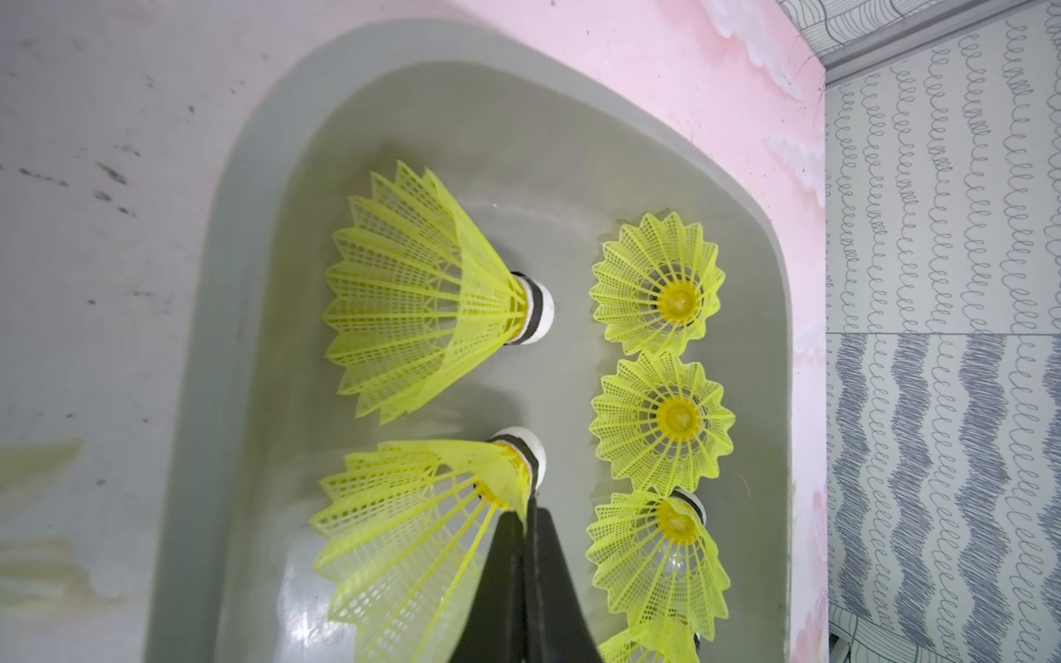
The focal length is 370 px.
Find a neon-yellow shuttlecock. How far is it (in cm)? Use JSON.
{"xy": [661, 279], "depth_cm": 19.9}
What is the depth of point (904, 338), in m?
0.46
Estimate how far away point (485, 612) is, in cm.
6.4
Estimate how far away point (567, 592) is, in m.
0.07
